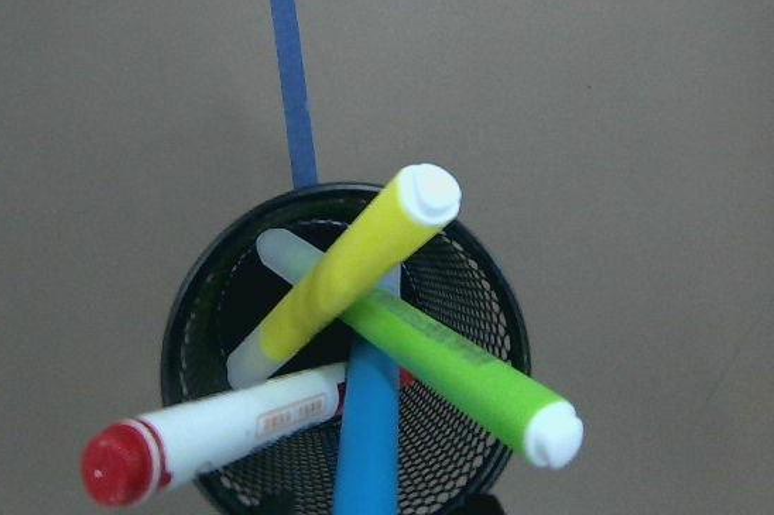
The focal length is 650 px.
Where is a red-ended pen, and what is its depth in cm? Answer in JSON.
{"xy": [154, 452], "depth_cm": 11.8}
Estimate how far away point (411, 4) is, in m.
0.269
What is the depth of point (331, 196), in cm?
17.4
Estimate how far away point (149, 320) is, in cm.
24.7
